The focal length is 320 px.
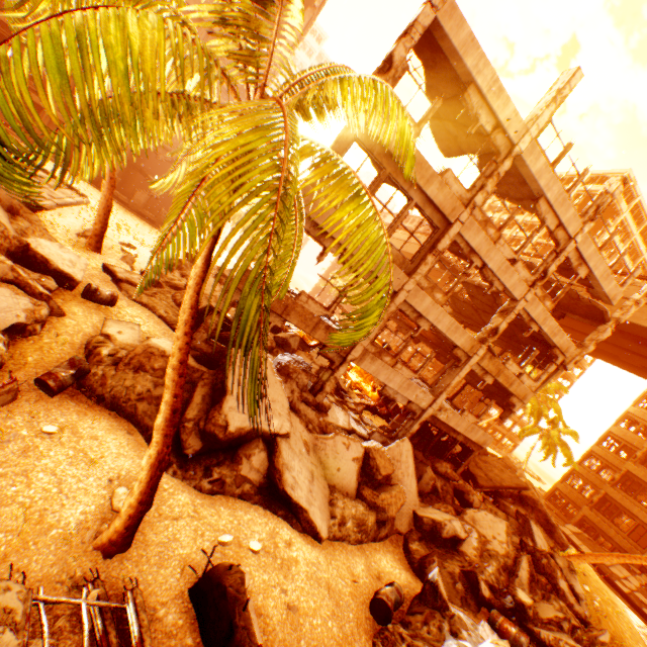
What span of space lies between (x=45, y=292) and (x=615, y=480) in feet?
149

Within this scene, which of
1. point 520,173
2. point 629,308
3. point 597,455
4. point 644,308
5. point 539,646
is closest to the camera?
point 539,646

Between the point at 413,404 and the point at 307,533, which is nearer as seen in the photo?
the point at 307,533

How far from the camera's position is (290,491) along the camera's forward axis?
307 inches

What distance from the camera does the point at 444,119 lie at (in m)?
12.3

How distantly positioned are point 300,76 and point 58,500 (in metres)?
7.88

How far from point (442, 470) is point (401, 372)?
209 inches

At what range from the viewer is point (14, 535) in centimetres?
470

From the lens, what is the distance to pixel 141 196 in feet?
90.1

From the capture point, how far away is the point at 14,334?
759 cm

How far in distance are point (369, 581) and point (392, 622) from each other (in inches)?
38.2

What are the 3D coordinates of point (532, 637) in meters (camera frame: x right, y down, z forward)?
(5.82, 8.76, 9.02)

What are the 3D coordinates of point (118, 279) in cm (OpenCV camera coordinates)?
(-771, -166, 1219)

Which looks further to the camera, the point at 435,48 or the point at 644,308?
the point at 644,308

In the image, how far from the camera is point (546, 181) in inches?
463

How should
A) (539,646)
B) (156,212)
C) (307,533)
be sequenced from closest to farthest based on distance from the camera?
(307,533), (539,646), (156,212)

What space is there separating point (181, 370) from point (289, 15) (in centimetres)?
493

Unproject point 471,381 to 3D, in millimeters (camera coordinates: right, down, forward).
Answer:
(8963, 3518, 19578)

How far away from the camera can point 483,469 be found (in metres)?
18.6

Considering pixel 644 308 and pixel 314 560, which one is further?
pixel 644 308

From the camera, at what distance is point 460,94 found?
10.7 m

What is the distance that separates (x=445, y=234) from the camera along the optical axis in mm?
11203

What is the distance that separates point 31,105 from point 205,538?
6.80 m
